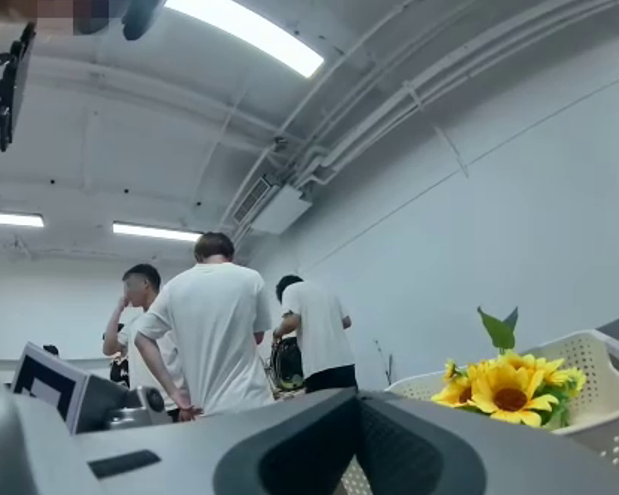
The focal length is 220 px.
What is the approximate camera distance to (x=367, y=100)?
7.727 ft

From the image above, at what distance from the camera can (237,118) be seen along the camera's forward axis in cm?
240.4

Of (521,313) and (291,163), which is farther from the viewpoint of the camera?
(291,163)

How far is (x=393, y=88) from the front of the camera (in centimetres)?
217.3

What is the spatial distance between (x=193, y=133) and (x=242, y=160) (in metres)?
0.772

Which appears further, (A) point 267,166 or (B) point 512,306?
(A) point 267,166

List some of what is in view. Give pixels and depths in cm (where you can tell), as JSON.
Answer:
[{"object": "basket", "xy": [616, 401]}, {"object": "sunflowers", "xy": [512, 385], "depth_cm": 13.7}]

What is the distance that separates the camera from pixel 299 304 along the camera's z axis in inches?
60.42

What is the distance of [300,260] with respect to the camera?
10.950 ft

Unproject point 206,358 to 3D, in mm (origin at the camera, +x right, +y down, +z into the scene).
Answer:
(-457, 456, 880)

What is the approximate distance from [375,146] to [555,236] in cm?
203.9

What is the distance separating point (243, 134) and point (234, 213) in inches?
39.74

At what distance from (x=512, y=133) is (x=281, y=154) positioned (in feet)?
7.765

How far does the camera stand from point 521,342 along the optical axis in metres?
1.088

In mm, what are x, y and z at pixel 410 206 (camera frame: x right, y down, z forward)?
(961, -419, 2028)

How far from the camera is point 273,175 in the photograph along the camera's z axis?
2.752 metres

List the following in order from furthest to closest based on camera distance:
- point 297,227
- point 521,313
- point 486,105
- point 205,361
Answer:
1. point 297,227
2. point 486,105
3. point 521,313
4. point 205,361

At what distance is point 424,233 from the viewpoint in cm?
188.1
